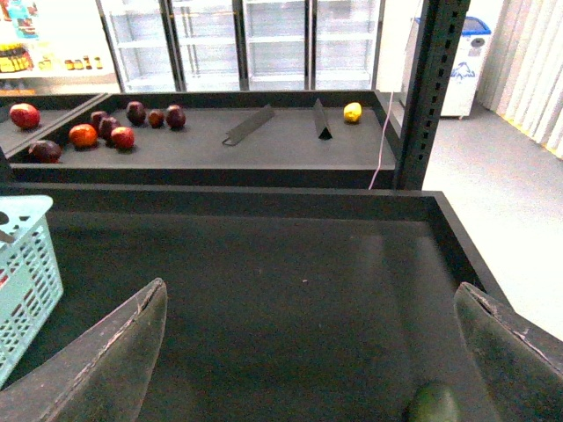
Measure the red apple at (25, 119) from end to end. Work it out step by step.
Real size ≈ 10.4 cm
Opposite edges: (25, 103), (25, 128)
Size in the image = 128 − 103 = 25 px
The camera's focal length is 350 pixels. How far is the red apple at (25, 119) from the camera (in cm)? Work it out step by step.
Depth = focal length × real size / size in the image = 350 × 10.4 / 25 = 145.6 cm
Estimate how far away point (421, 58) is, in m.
0.666
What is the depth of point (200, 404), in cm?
46.9
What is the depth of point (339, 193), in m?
0.794
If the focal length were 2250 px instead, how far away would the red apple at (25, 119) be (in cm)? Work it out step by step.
Depth = focal length × real size / size in the image = 2250 × 10.4 / 25 = 936.0 cm
